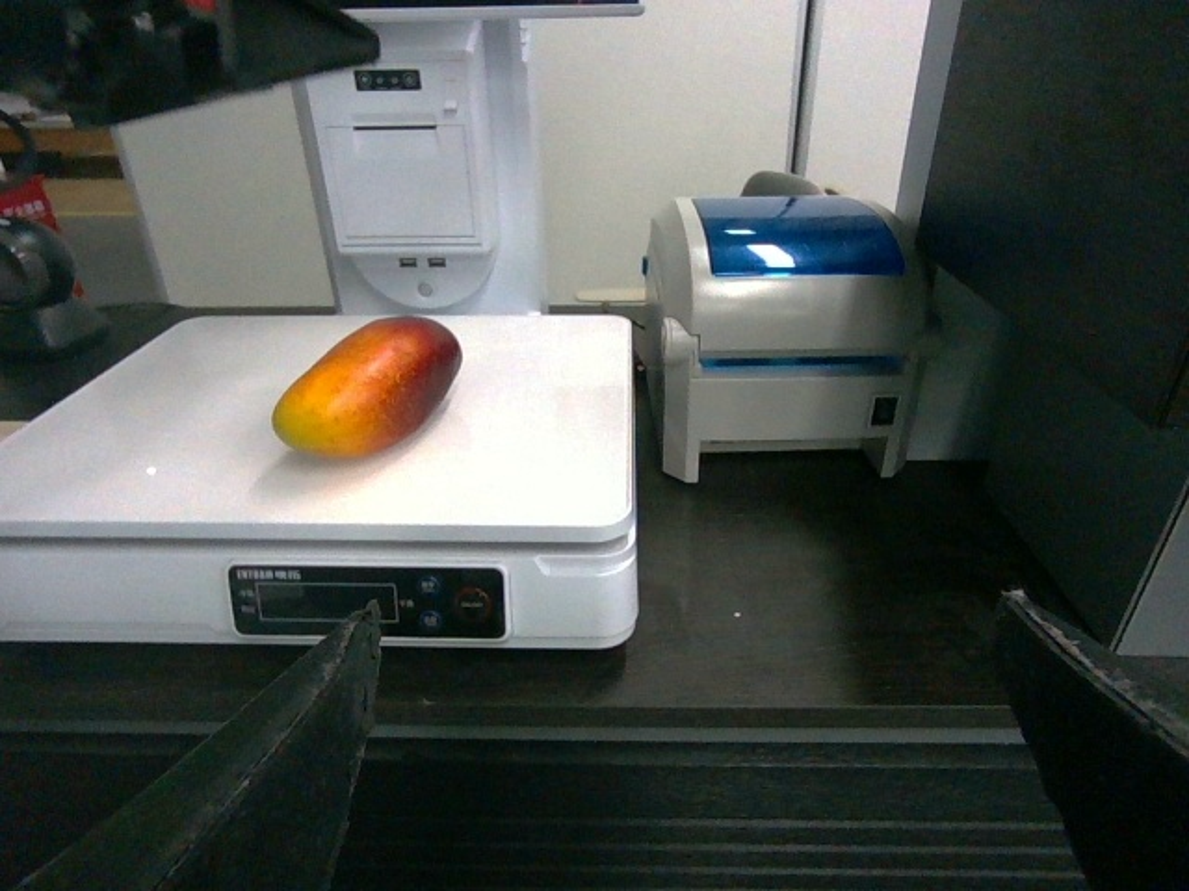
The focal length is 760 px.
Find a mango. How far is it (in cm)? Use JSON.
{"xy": [368, 394], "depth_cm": 37.1}
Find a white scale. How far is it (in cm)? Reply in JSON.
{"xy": [279, 520], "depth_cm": 34.8}
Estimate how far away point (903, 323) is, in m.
0.483
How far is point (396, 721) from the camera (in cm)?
36.9
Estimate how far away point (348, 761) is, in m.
0.091
